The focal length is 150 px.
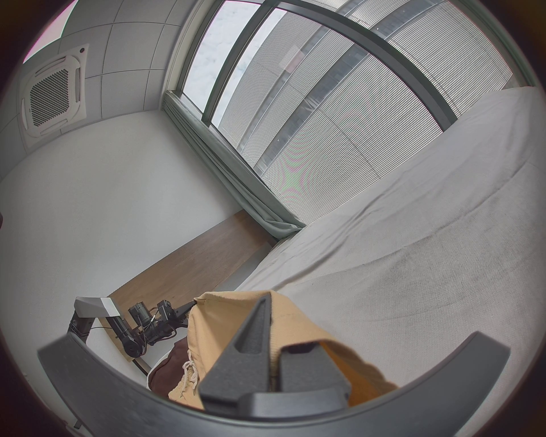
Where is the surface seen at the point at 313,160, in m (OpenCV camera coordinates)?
(0.298, -0.426, 1.002)

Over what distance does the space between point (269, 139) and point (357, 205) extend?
2.872 ft

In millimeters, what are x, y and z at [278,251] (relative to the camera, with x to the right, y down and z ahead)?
(50, 236, 1053)

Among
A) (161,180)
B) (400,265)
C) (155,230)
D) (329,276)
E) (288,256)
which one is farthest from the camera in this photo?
(161,180)

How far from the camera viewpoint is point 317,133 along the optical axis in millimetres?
908

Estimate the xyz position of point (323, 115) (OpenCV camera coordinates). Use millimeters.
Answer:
(348, -697, 834)

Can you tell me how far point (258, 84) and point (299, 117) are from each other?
1.649 ft

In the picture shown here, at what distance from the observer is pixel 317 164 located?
1.00 meters

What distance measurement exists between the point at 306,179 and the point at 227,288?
0.99 metres

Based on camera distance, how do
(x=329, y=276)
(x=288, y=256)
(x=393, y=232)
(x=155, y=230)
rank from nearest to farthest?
1. (x=393, y=232)
2. (x=329, y=276)
3. (x=288, y=256)
4. (x=155, y=230)

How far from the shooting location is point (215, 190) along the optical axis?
1.38 meters

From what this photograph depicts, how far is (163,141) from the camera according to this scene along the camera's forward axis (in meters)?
1.30

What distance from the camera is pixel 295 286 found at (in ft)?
1.46

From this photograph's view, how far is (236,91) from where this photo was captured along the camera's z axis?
110.1 centimetres

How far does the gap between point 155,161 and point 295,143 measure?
1316mm

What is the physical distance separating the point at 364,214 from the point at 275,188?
2.817 feet

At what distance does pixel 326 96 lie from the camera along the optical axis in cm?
76.7

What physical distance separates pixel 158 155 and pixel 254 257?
4.570 ft

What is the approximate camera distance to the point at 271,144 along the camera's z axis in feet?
3.74

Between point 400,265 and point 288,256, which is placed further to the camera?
point 288,256

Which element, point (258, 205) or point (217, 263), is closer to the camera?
point (217, 263)

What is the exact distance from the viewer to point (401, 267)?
0.20 m
